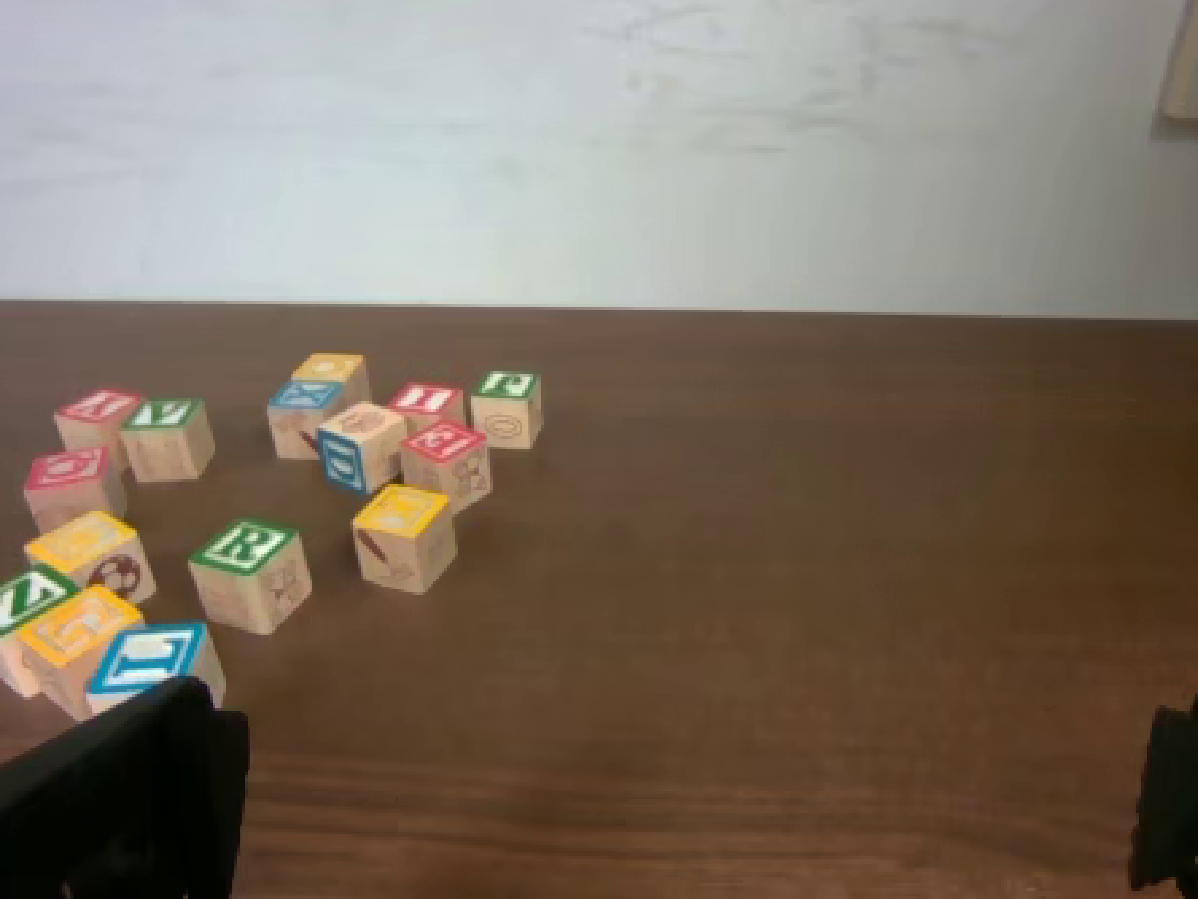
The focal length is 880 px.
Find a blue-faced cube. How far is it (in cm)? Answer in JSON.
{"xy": [157, 655], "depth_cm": 29.0}
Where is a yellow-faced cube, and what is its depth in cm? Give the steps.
Location: (402, 526)
Endpoints: (355, 527), (455, 549)
Size in pixels = √((455 - 355)² + (549 - 527)²) = 102 px
Actual size ≈ 4.3 cm
Distance from the camera = focal length × actual size / size in pixels = 880 × 4.3 / 102 = 37.1 cm
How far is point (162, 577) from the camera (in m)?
0.368
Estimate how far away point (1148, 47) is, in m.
0.554
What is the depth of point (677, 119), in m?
0.571
